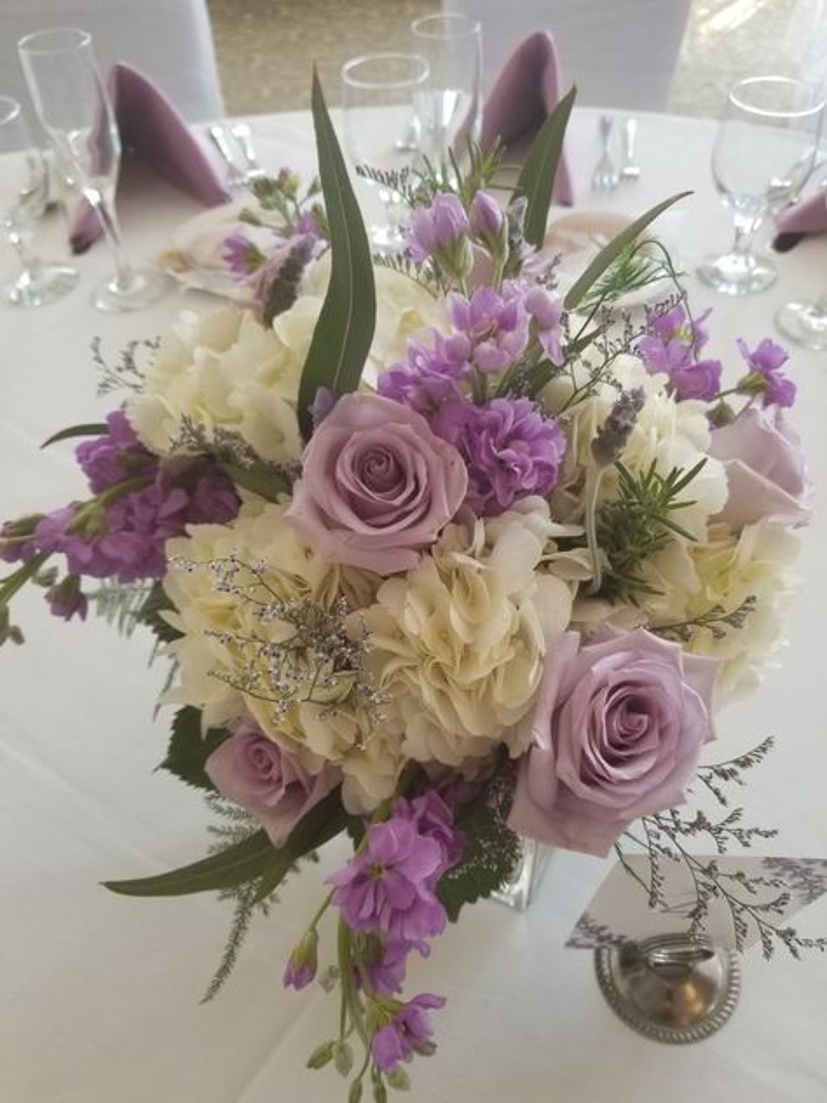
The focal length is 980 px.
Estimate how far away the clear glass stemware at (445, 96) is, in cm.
106.0
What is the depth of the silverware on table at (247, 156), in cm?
130.8
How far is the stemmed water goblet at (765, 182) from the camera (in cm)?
101.4
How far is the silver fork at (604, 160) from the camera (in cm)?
123.3
